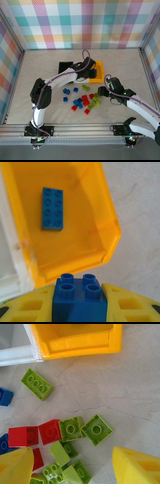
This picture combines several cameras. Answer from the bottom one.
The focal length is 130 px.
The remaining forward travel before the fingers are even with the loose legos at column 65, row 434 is 0.089 meters.
